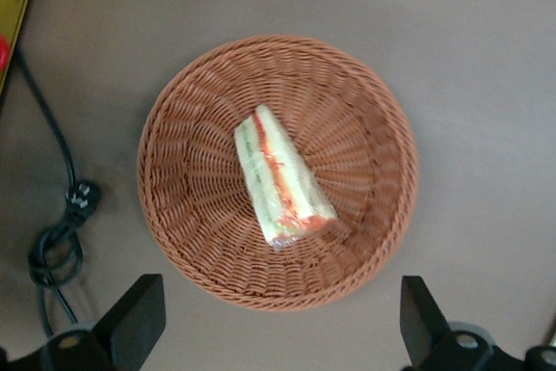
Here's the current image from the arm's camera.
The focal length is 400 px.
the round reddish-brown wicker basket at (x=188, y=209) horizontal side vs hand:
Left
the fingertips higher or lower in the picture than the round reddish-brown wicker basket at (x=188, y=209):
Lower
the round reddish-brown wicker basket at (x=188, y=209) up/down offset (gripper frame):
Down 64 mm
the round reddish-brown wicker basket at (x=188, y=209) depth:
465 mm
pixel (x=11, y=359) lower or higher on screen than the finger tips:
Lower
